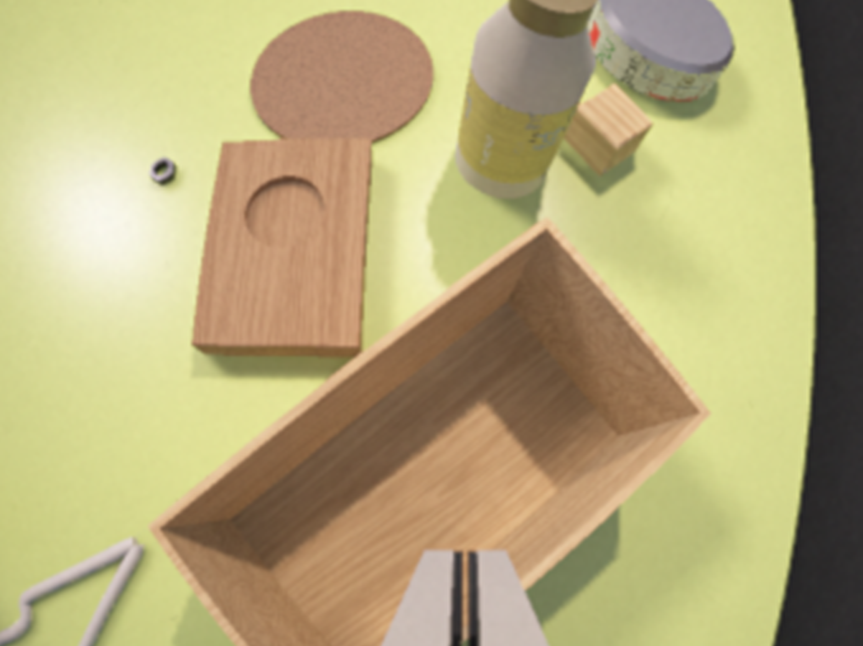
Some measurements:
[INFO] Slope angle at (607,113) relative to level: 1 deg
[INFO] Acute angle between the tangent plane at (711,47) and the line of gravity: 89 deg
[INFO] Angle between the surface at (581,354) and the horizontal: 90 deg
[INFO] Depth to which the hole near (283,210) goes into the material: 0.5 centimeters
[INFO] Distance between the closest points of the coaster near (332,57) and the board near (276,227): 0.5 centimeters
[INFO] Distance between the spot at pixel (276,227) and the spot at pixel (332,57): 11.2 centimeters
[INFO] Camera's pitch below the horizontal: 73 deg
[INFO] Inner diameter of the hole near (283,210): 3.6 centimeters
